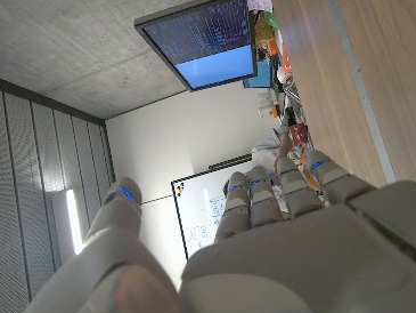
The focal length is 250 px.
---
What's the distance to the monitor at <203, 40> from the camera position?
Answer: Around 3.1 ft.
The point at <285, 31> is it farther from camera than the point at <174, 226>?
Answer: Nope.
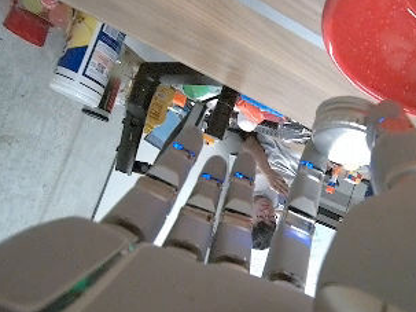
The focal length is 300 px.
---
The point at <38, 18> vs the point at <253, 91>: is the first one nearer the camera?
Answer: Nope.
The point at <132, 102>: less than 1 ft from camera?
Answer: Nope.
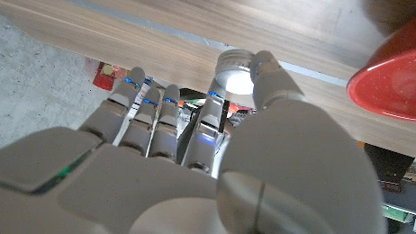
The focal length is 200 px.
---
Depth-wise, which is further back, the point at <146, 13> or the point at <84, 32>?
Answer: The point at <84, 32>.
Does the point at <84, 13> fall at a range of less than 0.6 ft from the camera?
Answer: Nope.
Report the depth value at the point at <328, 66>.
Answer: Around 0.9 ft.
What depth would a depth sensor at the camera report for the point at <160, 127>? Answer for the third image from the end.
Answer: Around 8.0 ft.
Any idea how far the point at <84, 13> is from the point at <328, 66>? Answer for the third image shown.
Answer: Around 1.2 ft.
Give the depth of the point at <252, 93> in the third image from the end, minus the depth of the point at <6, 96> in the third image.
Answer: 6.0 ft.
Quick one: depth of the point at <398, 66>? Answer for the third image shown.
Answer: Around 0.7 ft.
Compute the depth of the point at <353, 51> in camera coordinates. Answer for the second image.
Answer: Around 0.7 ft.
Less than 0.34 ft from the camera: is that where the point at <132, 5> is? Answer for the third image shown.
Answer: Nope.
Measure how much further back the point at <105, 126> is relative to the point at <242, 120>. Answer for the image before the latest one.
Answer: Around 2.9 ft.
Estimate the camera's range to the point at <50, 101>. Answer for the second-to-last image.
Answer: Around 4.1 ft.
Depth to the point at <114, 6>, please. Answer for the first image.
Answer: Around 4.3 ft.
